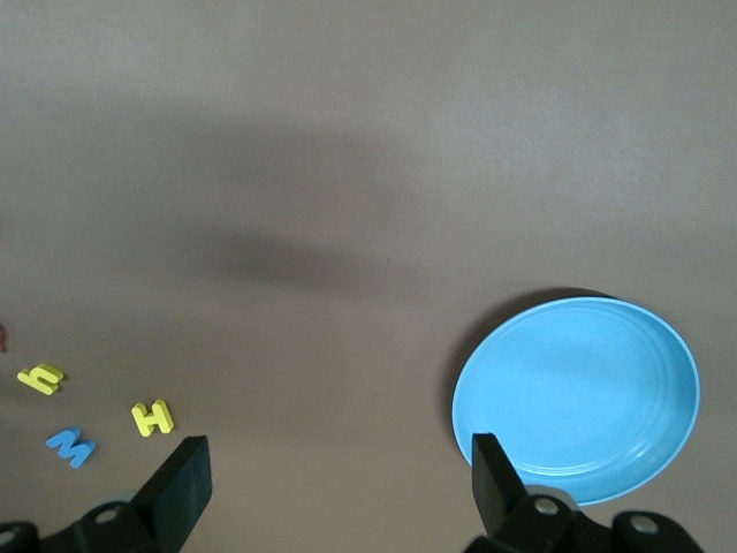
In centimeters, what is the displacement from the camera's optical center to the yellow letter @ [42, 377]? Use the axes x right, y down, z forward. (-29.8, 9.0, 39.9)
